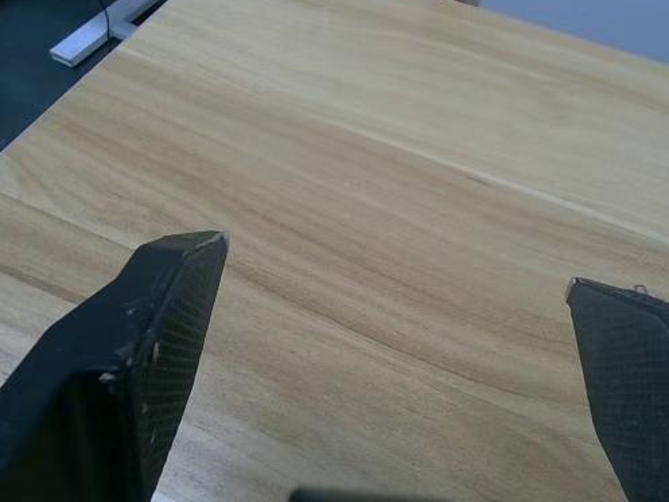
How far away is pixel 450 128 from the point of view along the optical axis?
249 millimetres

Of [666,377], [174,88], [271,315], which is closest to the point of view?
[666,377]

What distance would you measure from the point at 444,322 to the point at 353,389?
0.04 m

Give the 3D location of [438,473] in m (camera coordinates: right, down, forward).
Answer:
(0.032, 0.070, 0.164)

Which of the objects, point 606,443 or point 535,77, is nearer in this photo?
point 606,443

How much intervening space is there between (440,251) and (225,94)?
0.15 metres

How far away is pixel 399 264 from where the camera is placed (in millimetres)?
208

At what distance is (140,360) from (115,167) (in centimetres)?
21.1

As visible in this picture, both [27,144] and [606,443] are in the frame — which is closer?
[606,443]

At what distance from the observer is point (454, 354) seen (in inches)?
7.25

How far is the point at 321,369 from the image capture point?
189mm

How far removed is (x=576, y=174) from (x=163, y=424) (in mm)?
212

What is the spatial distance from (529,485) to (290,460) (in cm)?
7.6

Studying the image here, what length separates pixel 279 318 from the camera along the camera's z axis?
20.3 centimetres

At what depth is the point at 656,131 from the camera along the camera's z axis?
0.24 meters

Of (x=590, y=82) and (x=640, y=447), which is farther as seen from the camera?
(x=590, y=82)

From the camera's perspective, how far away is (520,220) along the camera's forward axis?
8.44 inches

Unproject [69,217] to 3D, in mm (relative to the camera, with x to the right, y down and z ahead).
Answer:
(-114, -15, 233)

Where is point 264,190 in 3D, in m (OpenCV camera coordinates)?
(-0.032, -0.027, 0.241)

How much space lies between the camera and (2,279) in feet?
0.70

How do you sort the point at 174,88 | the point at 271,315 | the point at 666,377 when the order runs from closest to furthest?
the point at 666,377
the point at 271,315
the point at 174,88

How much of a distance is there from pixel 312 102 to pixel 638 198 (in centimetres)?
16.0

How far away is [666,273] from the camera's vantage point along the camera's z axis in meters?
0.20
